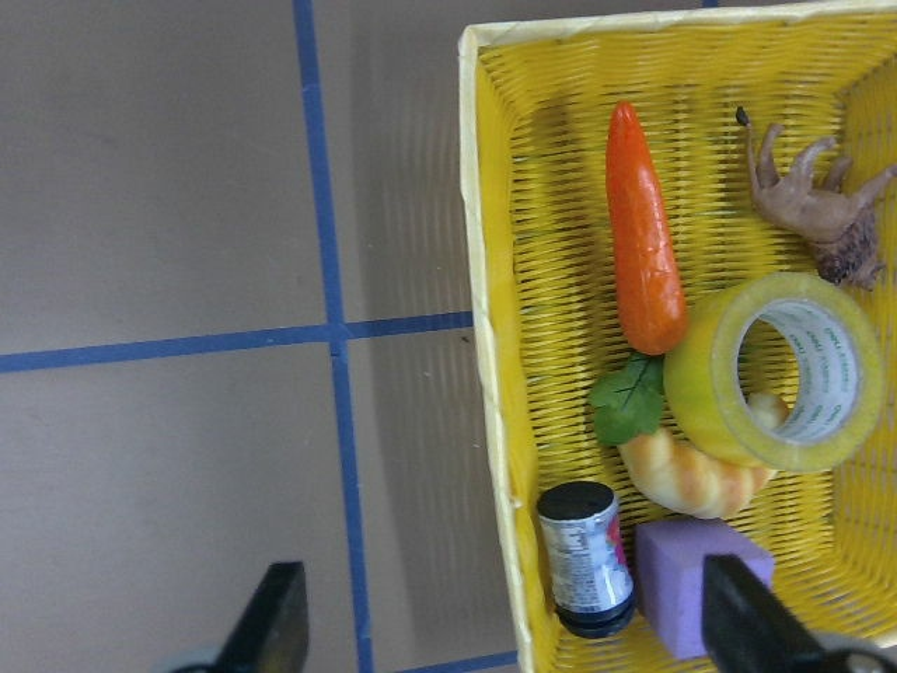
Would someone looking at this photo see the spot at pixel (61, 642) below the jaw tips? yes
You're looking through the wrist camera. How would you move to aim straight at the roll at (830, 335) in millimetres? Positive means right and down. [206, -34]
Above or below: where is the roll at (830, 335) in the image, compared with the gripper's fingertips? above
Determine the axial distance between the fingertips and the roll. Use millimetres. 221
